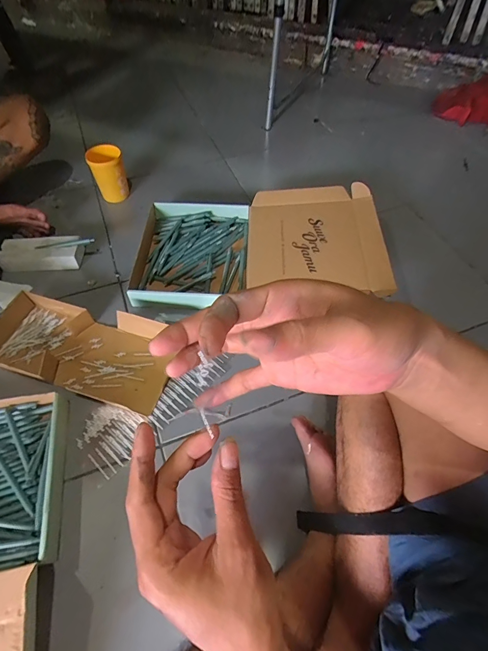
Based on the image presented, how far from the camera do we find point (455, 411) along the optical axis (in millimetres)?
271

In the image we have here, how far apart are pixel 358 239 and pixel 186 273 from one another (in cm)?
40.3

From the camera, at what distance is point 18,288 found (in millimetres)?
803

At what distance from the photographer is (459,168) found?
109.1 cm

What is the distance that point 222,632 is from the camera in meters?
0.200

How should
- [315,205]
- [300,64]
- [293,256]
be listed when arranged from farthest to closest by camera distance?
[300,64] > [315,205] > [293,256]

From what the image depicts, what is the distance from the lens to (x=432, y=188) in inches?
45.55

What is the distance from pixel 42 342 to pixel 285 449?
529 millimetres

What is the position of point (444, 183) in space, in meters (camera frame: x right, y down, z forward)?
(0.644, -0.458, 1.138)

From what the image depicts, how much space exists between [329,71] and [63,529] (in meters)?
1.714

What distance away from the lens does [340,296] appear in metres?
0.208

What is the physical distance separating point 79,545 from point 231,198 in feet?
2.860

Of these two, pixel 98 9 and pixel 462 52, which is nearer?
pixel 462 52

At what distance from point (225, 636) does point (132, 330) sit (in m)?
0.599

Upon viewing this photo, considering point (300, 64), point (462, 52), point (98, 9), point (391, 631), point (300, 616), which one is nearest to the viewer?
point (391, 631)

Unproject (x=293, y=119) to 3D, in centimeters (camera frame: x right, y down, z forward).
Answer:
(17.3, -71.6, 123.4)

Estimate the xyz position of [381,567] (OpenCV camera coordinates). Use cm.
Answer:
(16.5, 29.2, 42.6)

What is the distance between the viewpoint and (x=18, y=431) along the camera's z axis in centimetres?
60.2

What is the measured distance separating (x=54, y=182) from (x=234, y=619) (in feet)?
3.753

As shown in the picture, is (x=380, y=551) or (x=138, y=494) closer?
(x=138, y=494)

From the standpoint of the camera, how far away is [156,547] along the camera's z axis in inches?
8.15

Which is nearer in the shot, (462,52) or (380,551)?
(380,551)

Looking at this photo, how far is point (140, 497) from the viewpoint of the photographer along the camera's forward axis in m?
0.215
